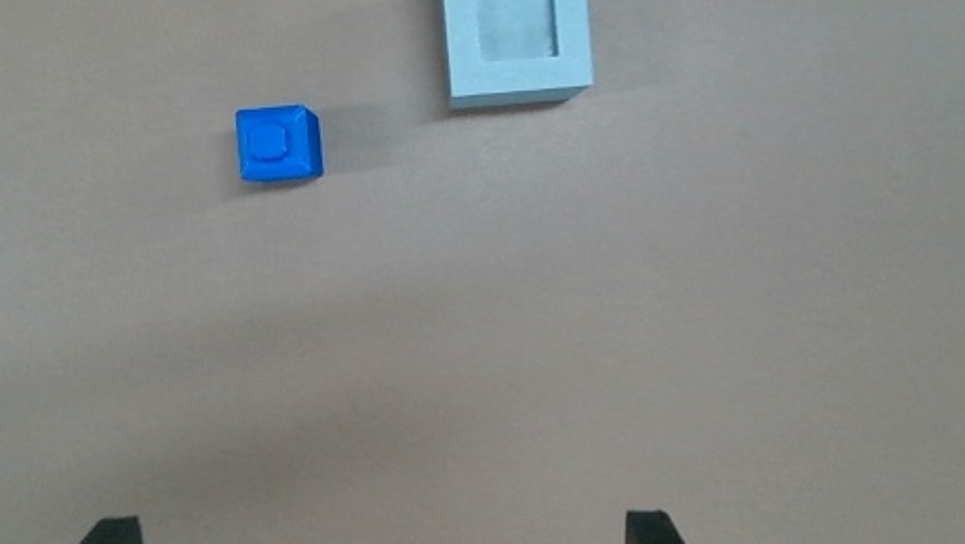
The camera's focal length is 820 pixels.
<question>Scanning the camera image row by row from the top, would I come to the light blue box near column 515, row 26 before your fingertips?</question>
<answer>Yes.</answer>
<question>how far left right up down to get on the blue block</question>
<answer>9.6 cm left; 6.0 cm up.</answer>
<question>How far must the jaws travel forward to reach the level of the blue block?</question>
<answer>37.1 cm.</answer>
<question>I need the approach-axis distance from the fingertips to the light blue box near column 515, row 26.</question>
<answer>38.2 cm.</answer>
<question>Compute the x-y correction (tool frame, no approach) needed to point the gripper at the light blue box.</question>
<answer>5.3 cm right; 13.4 cm up.</answer>
